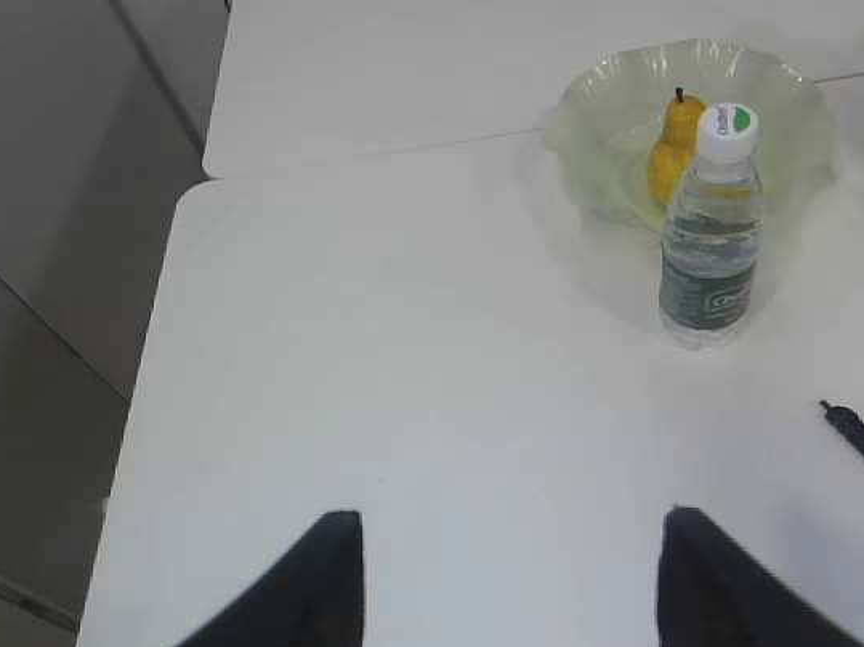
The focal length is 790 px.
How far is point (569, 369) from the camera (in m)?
0.562
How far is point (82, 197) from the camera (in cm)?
119.3
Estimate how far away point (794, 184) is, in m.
0.591
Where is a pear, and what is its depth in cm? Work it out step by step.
Pixel: (674, 151)
Endpoints: (655, 199), (695, 96)
Apparent size = √((695 − 655)² + (199 − 96)²) = 110 px
Actual size ≈ 8.1 cm
Depth = focal length × actual size / apparent size = 790 × 8.1 / 110 = 58.2 cm
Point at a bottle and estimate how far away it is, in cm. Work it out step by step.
Pixel: (715, 212)
Endpoints: (667, 218), (760, 234)
Apparent size = √((760 − 667)² + (234 − 218)²) = 94 px
Actual size ≈ 5.5 cm
Depth = focal length × actual size / apparent size = 790 × 5.5 / 94 = 46.2 cm
